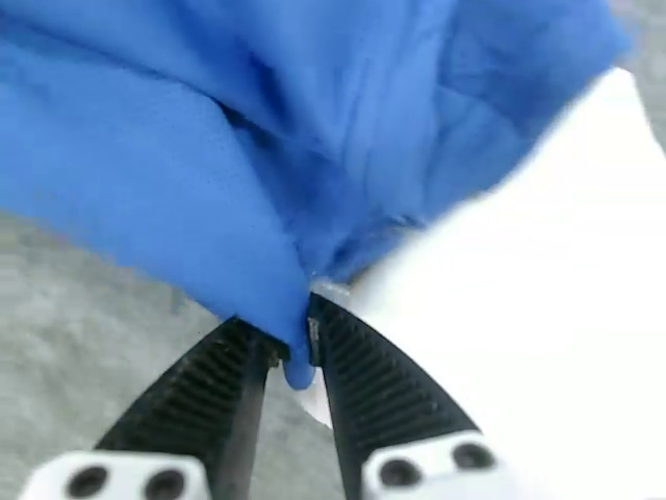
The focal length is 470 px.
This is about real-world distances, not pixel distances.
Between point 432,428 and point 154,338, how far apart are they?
4.16 inches

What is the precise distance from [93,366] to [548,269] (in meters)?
0.159

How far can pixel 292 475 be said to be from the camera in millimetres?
188

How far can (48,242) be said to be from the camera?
0.142 m

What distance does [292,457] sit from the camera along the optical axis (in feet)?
0.609

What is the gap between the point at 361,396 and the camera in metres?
0.096

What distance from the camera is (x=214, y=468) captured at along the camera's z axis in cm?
7.7

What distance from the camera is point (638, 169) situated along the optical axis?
0.540 ft

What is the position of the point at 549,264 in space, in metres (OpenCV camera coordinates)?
(0.078, 0.007, 0.167)

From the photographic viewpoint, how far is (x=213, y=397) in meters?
0.093

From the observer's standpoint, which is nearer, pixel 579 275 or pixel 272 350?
pixel 272 350

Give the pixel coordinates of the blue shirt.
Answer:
(260,135)

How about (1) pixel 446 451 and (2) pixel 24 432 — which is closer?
(1) pixel 446 451

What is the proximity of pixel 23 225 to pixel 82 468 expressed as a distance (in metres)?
0.093

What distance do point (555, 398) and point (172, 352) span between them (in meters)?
0.142

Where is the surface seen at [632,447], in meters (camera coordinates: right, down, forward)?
(0.128, 0.085, 0.197)

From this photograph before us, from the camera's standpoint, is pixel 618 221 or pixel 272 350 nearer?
pixel 272 350

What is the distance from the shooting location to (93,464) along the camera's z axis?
0.241 ft
